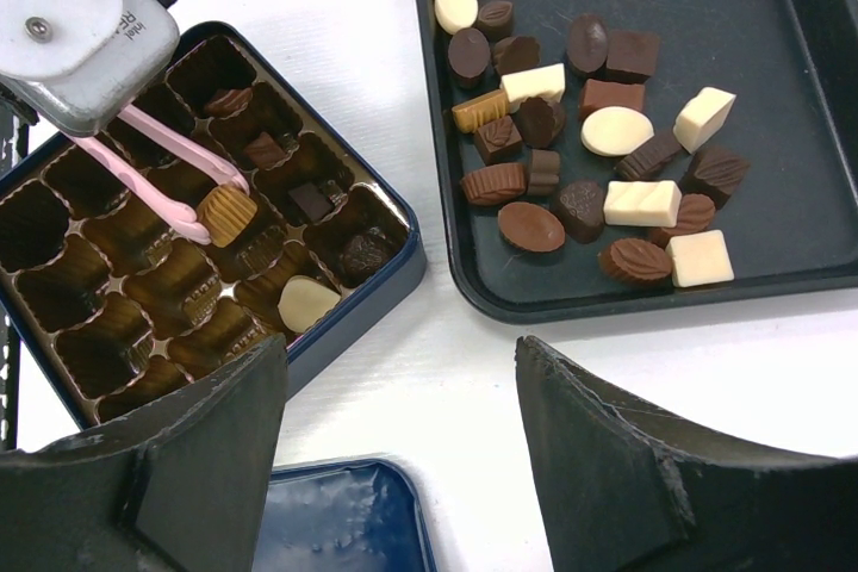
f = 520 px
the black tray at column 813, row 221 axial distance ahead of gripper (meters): 0.123
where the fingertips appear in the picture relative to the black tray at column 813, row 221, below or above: below
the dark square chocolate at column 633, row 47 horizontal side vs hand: right
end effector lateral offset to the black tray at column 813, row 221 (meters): right by 0.225
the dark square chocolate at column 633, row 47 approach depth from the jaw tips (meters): 0.215
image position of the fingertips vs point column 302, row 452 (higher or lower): higher
